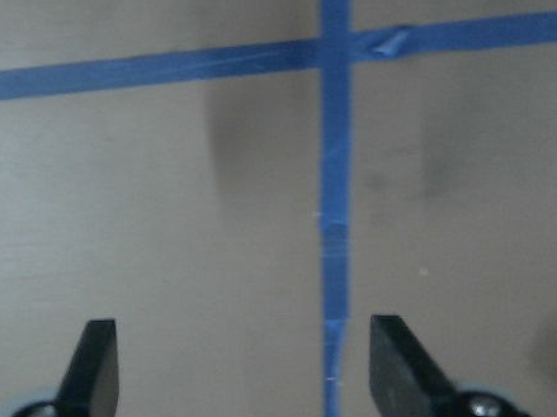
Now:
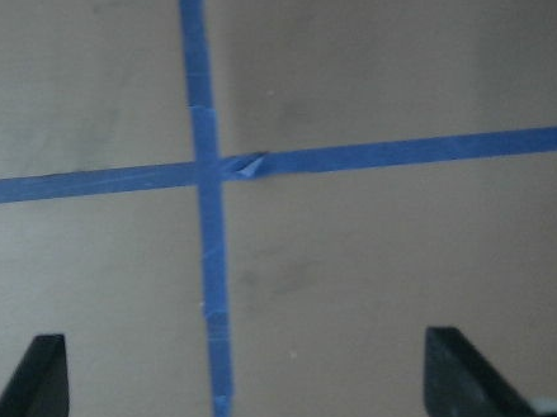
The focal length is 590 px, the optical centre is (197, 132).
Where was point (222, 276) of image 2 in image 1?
[344, 181]
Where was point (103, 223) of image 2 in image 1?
[202, 117]
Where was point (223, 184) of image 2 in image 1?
[354, 66]
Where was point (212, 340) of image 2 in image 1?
[327, 256]
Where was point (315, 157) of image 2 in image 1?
[472, 31]
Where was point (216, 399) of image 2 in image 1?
[327, 324]
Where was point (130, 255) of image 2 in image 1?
[233, 156]
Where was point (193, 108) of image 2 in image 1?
out of view
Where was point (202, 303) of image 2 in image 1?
[318, 213]
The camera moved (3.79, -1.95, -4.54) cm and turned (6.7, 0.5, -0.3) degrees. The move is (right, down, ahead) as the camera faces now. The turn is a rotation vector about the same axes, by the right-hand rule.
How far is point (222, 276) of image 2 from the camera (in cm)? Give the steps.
Same point in image 1: (344, 181)
Lens distortion: small
With the camera's turn undone = (344, 181) rotated by (-6.7, -0.5, 0.3) degrees = (341, 252)
Disparity in x = 341 - 222 = 119 px
Pixels from centre = 341 - 197 = 144 px
Depth = (focal length * move right - pixels from centre * move ahead) / disparity = (590 * 3.79 - 144 * (-4.54)) / 119 = (2236.1 - (-653.76)) / 119 = 2889.86 / 119 = 24.3 cm
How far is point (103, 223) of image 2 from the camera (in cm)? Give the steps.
Same point in image 1: (202, 117)
Lens distortion: small
With the camera's turn undone = (202, 117) rotated by (-6.7, -0.5, 0.3) degrees = (197, 186)
Disparity in x = 197 - 103 = 94 px
Pixels from centre = 197 - 197 = 0 px
Depth = (focal length * move right - pixels from centre * move ahead) / disparity = (590 * 3.79 - 0 * (-4.54)) / 94 = (2236.1 - 0) / 94 = 2236.1 / 94 = 23.8 cm
